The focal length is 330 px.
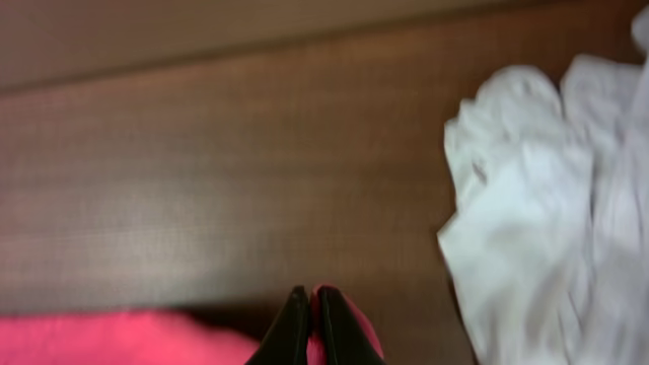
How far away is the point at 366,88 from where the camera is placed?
25.2 cm

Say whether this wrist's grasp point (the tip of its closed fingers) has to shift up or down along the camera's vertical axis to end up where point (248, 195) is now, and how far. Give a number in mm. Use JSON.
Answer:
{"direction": "up", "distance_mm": 24}

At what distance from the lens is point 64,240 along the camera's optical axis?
276 mm

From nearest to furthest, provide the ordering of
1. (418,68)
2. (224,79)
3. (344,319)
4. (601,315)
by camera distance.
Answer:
(344,319)
(601,315)
(418,68)
(224,79)

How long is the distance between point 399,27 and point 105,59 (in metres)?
0.255

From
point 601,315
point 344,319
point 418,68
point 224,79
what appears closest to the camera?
point 344,319

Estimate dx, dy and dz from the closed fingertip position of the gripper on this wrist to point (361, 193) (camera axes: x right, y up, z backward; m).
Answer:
(0.030, 0.026, -0.147)

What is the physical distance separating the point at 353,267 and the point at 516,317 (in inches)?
4.20

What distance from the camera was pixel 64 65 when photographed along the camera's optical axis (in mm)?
296

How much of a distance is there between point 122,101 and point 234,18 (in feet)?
0.403

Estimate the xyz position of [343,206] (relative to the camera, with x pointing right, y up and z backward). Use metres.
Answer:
(0.016, -0.018, -0.242)

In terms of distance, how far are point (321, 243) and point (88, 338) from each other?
20.1 centimetres

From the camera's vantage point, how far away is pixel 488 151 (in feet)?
0.703

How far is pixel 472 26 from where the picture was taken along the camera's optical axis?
0.246 m

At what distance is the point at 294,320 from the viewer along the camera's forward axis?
70 mm

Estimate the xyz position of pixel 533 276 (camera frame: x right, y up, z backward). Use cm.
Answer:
(13.3, -5.9, -20.4)

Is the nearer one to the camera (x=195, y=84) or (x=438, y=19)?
(x=438, y=19)

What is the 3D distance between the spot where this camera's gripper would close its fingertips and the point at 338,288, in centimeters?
14.5

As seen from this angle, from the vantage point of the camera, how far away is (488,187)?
0.212 metres

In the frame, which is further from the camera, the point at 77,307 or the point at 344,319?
the point at 77,307

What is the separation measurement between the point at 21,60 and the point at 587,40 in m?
0.470

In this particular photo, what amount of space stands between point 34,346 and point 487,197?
0.364m

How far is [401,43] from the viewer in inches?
9.98

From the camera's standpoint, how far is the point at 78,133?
0.952 ft

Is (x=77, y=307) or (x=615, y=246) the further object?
(x=77, y=307)

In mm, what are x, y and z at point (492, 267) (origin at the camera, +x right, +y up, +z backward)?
(110, -55, -210)

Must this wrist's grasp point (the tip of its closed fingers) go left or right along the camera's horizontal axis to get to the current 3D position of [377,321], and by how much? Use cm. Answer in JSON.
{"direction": "right", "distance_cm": 3.9}
